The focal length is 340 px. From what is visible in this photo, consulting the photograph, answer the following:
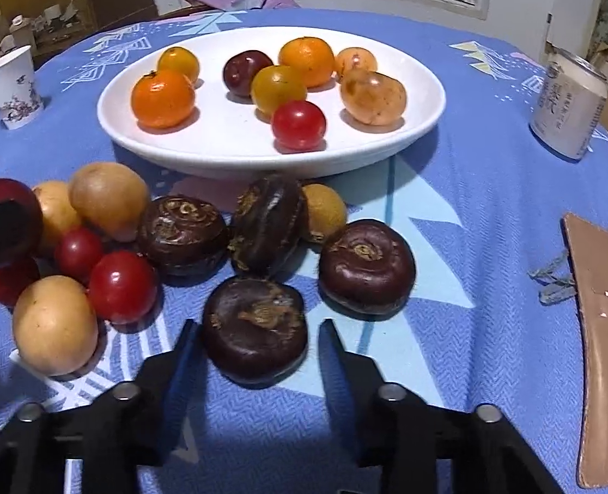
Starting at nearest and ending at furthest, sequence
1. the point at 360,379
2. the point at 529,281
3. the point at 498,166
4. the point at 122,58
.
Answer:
the point at 360,379, the point at 529,281, the point at 498,166, the point at 122,58

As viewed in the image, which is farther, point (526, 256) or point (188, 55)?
point (188, 55)

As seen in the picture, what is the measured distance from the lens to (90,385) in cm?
11.0

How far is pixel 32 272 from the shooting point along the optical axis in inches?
4.93

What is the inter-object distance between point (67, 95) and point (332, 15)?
408 millimetres

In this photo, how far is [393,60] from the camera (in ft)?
0.856

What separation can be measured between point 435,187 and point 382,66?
0.145 m

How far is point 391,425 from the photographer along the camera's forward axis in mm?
71

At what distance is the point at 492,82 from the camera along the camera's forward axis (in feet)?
1.053

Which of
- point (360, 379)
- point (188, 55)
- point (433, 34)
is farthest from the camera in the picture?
point (433, 34)

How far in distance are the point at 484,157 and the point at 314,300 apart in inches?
6.87

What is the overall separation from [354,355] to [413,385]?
3.8 centimetres

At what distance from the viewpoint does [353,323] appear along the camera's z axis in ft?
0.449

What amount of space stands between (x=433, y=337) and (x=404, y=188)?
94 millimetres

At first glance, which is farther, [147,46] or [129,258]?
[147,46]

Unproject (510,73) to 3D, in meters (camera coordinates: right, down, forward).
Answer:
(0.289, -0.229, 0.348)

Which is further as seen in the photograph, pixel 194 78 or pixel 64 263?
pixel 194 78

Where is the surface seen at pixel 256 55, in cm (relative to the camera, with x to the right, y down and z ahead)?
(-3.1, -14.1, 21.8)

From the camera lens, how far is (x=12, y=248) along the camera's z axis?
0.096 m

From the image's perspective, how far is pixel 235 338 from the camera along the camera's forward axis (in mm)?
109

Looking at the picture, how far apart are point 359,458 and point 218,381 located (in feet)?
0.227

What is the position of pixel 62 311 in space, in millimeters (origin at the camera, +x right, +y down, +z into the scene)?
(-92, 26, 103)

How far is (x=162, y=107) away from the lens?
191 millimetres
